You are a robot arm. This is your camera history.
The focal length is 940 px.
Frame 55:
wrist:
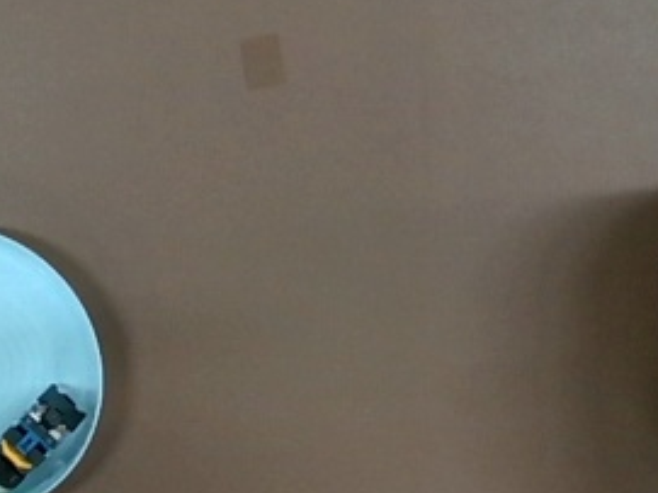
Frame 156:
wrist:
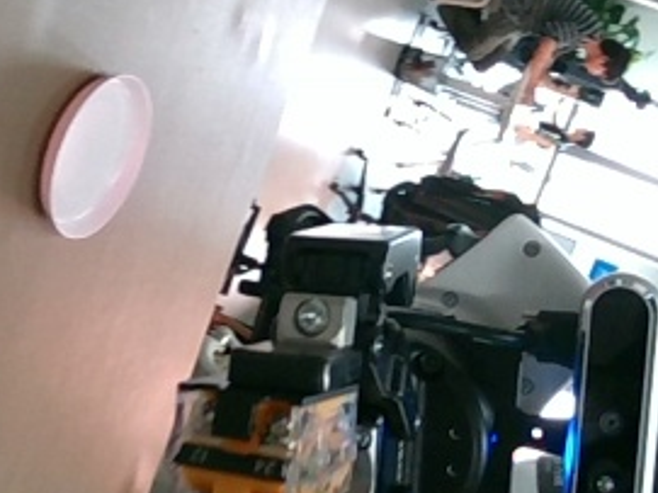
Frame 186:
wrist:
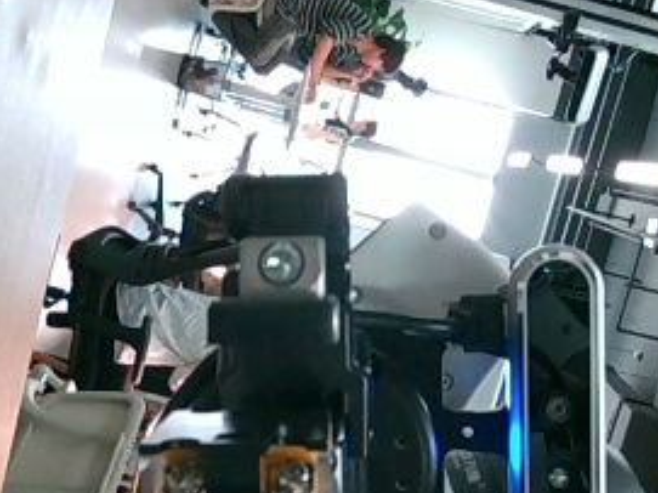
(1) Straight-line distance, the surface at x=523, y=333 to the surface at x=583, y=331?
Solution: Approx. 2.0 cm
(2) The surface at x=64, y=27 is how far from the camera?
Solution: Approx. 135.1 cm
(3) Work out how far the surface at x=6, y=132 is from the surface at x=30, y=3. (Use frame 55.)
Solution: Approx. 7.8 cm
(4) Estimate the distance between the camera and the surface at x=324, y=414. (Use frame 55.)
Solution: Approx. 58.1 cm
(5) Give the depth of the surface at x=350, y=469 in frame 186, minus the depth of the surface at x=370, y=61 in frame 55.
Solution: -39.0 cm
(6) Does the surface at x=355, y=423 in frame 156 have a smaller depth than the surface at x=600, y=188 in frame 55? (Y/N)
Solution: Y
